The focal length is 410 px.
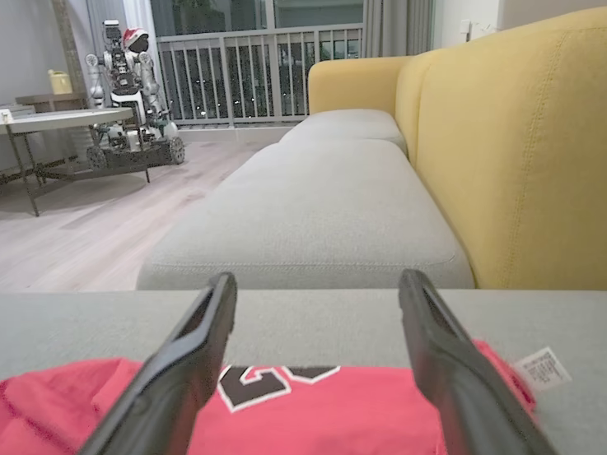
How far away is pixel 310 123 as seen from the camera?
7.449 ft

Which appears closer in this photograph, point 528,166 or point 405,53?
point 528,166

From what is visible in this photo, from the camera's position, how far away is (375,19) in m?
3.487

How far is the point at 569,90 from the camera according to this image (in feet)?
1.612

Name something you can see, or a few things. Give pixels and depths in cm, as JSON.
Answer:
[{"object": "yellow backrest", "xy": [574, 150], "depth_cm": 50.3}, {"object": "garment", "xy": [319, 438], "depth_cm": 21.7}]

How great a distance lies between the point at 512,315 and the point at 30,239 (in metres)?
1.986

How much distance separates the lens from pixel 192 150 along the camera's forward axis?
3.676m

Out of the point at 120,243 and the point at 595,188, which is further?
the point at 120,243

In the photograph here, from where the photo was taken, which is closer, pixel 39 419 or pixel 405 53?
pixel 39 419

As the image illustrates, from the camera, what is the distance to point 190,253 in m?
0.676

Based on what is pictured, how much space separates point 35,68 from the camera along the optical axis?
3129mm

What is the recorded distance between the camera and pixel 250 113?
13.698 ft

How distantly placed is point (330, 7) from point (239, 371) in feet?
13.268

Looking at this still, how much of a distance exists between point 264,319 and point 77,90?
11.488 feet

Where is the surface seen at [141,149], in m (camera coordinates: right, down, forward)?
(-1.151, -0.553, 2.933)

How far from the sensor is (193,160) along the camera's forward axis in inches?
130.08

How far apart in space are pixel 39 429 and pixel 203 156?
333.7cm

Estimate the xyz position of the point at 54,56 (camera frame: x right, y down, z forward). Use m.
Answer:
(-2.000, -1.377, 3.328)
